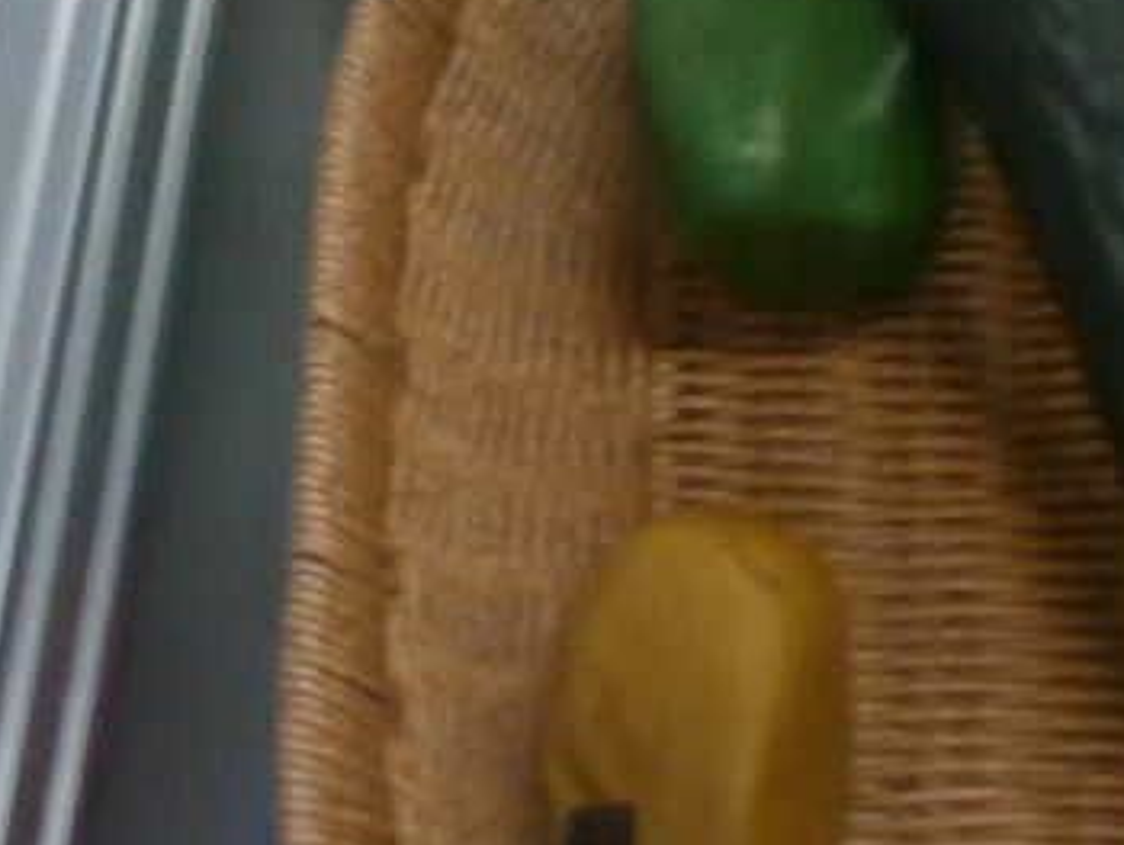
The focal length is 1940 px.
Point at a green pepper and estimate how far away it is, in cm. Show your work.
Location: (785, 81)
Edges: (647, 116), (914, 49)
Size in the image = sqrt((914 - 647)^2 + (116 - 49)^2) = 275 px
Real size: about 5.2 cm
Depth = focal length * real size / size in the image = 1940 * 5.2 / 275 = 36.7 cm
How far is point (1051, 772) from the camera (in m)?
0.368
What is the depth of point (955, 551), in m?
0.388
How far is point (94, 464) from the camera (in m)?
0.586
